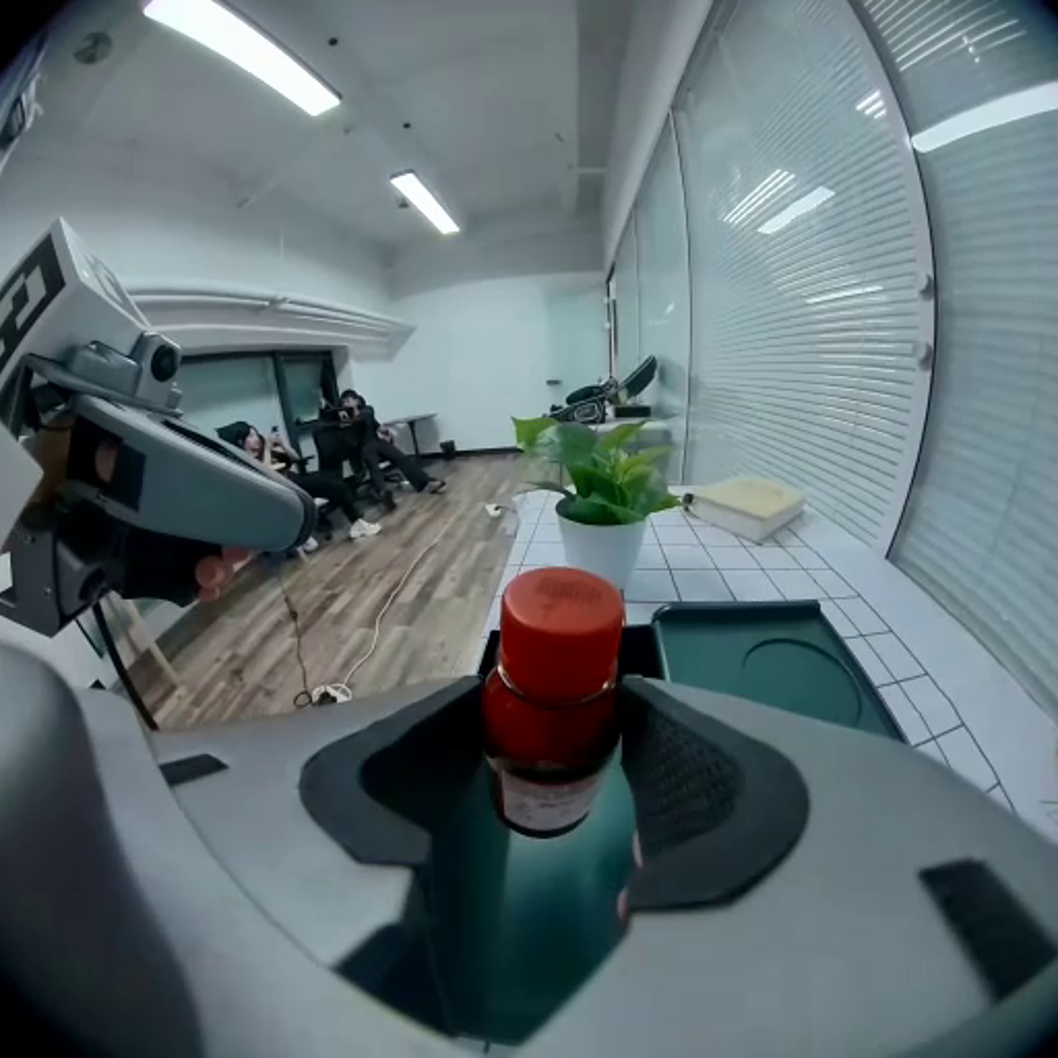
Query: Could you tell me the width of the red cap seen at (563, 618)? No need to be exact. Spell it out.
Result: three centimetres
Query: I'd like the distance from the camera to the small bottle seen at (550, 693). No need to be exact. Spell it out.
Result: eight centimetres
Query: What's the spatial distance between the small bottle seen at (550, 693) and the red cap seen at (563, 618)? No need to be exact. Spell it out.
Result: two centimetres
